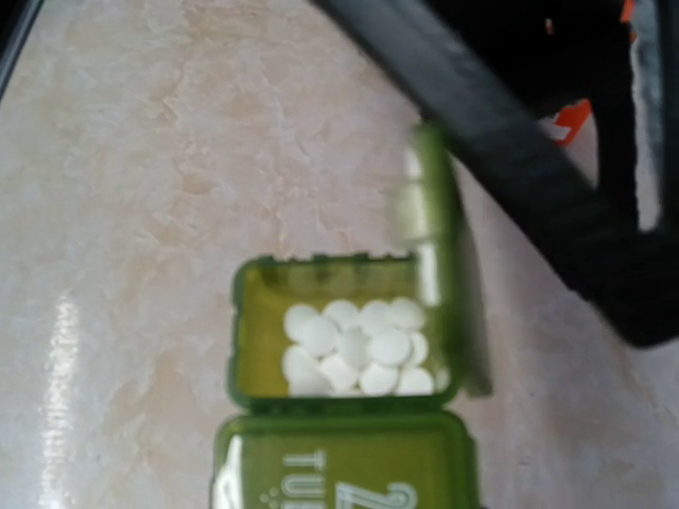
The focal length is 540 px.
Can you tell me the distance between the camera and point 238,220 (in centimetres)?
29.9

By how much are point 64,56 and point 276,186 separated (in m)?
0.20

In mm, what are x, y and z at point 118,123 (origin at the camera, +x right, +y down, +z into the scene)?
(-138, -84, 327)

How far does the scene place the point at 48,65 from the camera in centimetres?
35.0

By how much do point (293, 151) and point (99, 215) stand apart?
0.401 feet

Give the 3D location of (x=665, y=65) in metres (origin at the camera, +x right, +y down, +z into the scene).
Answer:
(0.043, -0.025, 0.062)

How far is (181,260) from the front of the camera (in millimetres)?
281

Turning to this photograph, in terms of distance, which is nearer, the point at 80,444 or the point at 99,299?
the point at 80,444

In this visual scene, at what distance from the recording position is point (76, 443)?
0.22 metres

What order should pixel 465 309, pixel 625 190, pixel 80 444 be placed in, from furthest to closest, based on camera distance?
pixel 80 444 > pixel 625 190 > pixel 465 309

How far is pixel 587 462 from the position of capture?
9.78 inches

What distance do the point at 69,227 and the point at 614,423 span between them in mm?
315

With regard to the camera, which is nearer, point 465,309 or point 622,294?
point 622,294

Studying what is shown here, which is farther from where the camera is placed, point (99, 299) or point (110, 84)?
point (110, 84)

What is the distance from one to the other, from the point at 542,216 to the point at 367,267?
38 millimetres

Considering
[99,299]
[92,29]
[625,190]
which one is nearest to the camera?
[625,190]

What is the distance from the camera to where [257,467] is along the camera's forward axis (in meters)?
0.08

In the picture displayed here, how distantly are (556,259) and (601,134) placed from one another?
0.10 meters

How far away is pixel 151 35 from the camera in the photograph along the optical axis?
378 mm

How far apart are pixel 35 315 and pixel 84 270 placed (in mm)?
34

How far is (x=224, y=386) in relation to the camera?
248mm

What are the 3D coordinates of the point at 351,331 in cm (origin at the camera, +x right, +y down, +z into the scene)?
(0.3, 1.4, 10.0)

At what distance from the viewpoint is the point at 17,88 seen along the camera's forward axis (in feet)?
1.10
